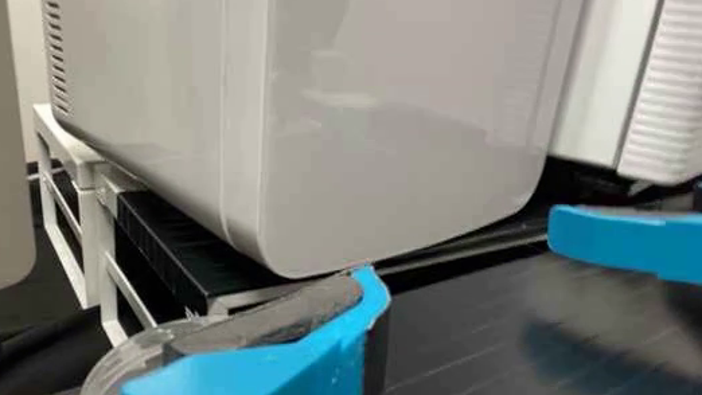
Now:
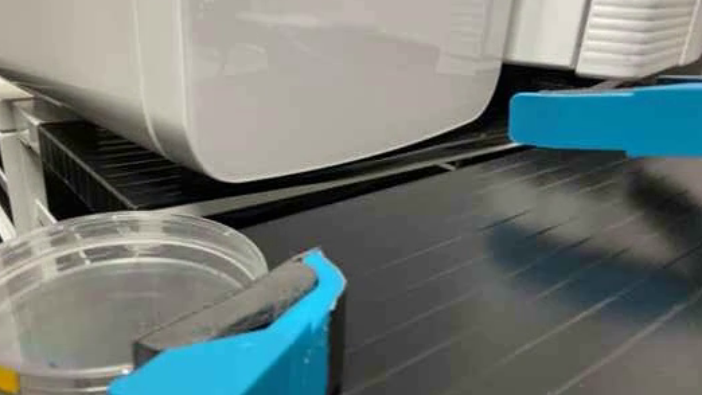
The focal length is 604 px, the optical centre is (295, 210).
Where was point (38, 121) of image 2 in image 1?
[117, 189]
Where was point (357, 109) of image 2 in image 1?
[406, 209]
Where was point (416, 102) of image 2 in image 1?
[461, 200]
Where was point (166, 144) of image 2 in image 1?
[235, 236]
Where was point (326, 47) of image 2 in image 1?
[382, 159]
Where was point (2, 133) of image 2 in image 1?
[81, 190]
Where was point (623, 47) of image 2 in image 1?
[663, 154]
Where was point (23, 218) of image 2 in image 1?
[92, 268]
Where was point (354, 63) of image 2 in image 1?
[406, 170]
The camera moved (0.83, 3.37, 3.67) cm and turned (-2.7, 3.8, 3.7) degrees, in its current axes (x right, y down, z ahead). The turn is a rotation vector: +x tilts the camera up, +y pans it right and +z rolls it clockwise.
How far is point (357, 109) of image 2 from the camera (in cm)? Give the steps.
In image 1: (406, 209)
Lens distortion: small
Without the rotation = (406, 209) rotated by (2.7, -3.8, -3.7) degrees = (364, 175)
Disparity in y = 175 − 109 = 66 px
Pixels from centre = 175 − 210 = -35 px
Depth = (focal length × move down − pixels from centre × move ahead) ÷ disparity = (604 × 3.37 − (-35) × 3.67) ÷ 66 = (2035.48 − (-128.45)) ÷ 66 = 2163.93 ÷ 66 = 32.8 cm
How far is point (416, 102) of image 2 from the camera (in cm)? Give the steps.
In image 1: (461, 200)
Lens distortion: small
Without the rotation = (461, 200) rotated by (2.7, -3.8, -3.7) degrees = (417, 163)
Disparity in y = 163 − 102 = 61 px
Pixels from centre = 163 − 210 = -47 px
Depth = (focal length × move down − pixels from centre × move ahead) ÷ disparity = (604 × 3.37 − (-47) × 3.67) ÷ 61 = (2035.48 − (-172.49)) ÷ 61 = 2207.97 ÷ 61 = 36.2 cm
